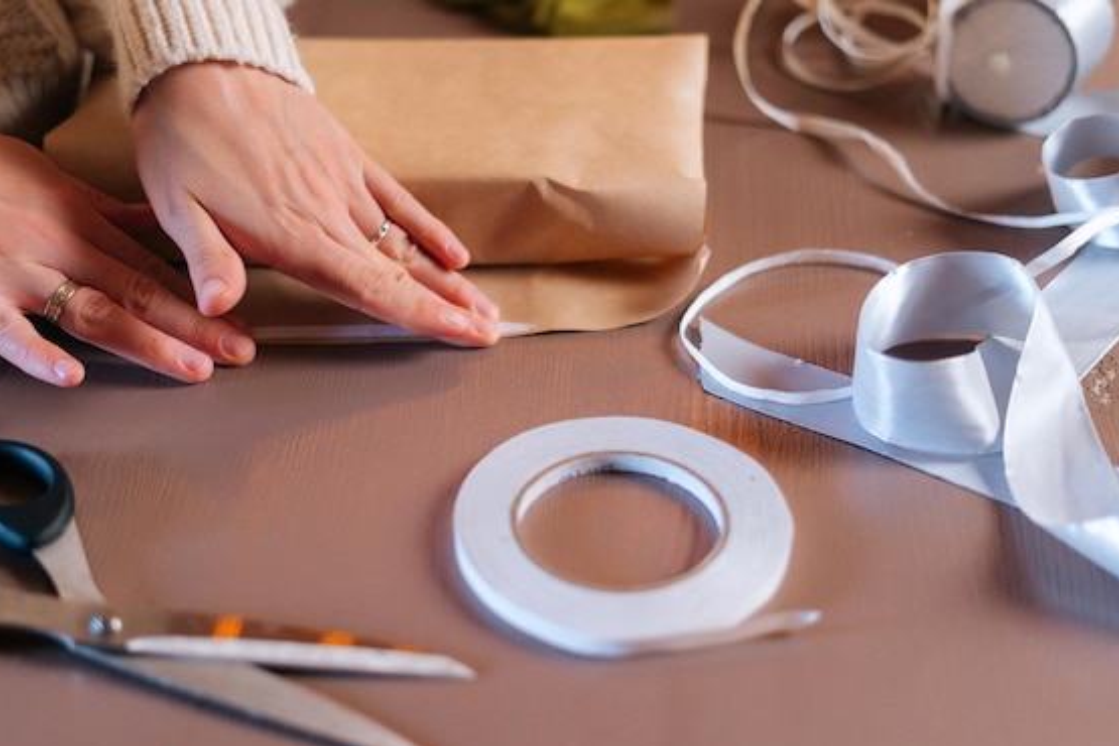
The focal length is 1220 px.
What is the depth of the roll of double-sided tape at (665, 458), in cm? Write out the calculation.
Endpoints: (451, 536), (793, 536)
Actual size ≈ 14.2 cm
Size in the image = 793 - 451 = 342 px
Depth = focal length × actual size / size in the image = 1220 × 14.2 / 342 = 50.7 cm
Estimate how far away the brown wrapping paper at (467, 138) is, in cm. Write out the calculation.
Endpoints: (43, 150), (704, 146)
Actual size ≈ 36.8 cm
Size in the image = √((704 - 43)² + (150 - 146)²) = 661 px
Depth = focal length × actual size / size in the image = 1220 × 36.8 / 661 = 67.9 cm
